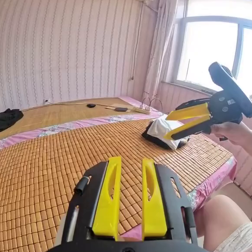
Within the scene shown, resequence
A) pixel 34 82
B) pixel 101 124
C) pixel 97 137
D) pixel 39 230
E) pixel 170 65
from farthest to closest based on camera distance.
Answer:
pixel 170 65
pixel 34 82
pixel 101 124
pixel 97 137
pixel 39 230

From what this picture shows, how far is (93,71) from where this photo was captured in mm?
2038

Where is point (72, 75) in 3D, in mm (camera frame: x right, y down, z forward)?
(-870, -861, 1893)

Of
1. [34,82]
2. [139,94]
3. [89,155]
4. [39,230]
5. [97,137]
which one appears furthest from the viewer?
[139,94]

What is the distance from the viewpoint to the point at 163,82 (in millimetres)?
2368

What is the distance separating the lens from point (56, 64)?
168.7 cm

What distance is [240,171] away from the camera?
118.3 centimetres

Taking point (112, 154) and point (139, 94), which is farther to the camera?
point (139, 94)

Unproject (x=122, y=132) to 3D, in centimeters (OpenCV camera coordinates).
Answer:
(-3.1, 5.6, 103.8)

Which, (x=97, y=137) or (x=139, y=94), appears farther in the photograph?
(x=139, y=94)

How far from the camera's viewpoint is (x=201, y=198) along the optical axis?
0.491 metres

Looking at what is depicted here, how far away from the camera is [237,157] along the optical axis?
1258 mm

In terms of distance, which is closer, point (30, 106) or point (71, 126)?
point (71, 126)

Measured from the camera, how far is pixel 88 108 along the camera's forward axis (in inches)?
64.13

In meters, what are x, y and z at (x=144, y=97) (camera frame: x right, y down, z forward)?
(0.386, -0.617, 2.630)

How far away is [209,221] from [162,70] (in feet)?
8.188

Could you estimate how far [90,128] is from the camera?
106.1 cm

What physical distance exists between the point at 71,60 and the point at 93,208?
2223mm

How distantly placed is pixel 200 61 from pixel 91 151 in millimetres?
2337

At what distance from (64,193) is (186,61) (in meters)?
2.697

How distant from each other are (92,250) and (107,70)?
94.30 inches

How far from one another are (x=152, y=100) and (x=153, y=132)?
1.693m

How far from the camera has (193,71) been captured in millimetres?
2024
